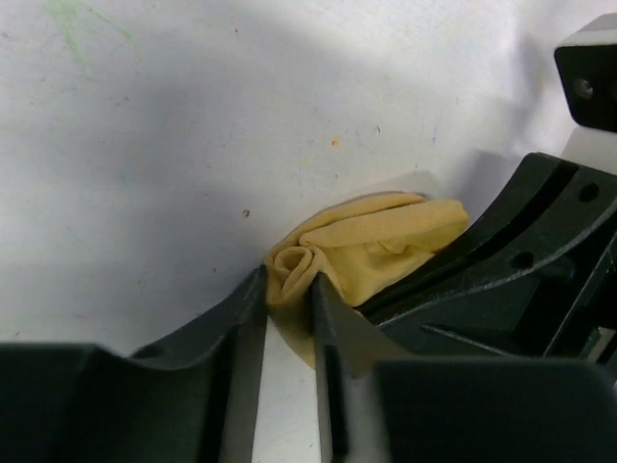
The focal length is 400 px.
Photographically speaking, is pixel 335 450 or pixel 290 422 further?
pixel 290 422

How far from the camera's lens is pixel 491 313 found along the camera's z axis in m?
0.164

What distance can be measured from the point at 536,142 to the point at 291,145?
0.174 metres

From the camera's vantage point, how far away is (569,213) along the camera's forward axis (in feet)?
0.482

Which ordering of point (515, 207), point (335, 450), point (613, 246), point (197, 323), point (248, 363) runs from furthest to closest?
point (515, 207) > point (613, 246) > point (248, 363) > point (197, 323) > point (335, 450)

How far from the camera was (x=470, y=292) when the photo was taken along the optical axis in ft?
0.502

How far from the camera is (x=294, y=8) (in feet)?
0.408

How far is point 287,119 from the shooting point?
137 mm

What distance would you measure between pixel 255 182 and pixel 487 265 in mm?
95

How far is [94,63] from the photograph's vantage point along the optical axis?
100 millimetres

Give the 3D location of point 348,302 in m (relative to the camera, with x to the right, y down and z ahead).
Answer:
(0.016, 0.028, 0.161)

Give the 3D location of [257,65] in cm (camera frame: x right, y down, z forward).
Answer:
(-1.6, -5.2, 12.4)

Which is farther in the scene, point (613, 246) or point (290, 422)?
point (290, 422)

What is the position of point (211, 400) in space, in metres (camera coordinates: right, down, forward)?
(-0.018, 0.032, 0.075)

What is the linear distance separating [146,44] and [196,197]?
0.046 meters

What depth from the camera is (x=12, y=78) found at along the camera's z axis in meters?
0.092

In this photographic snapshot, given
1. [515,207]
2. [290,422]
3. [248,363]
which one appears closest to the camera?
[248,363]

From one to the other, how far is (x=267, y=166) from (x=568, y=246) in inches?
4.36

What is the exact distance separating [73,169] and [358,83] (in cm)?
10.0

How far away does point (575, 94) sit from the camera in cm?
17.7

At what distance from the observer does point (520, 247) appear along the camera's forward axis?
154mm

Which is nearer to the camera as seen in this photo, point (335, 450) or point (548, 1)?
point (335, 450)

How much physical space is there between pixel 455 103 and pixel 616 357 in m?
0.121
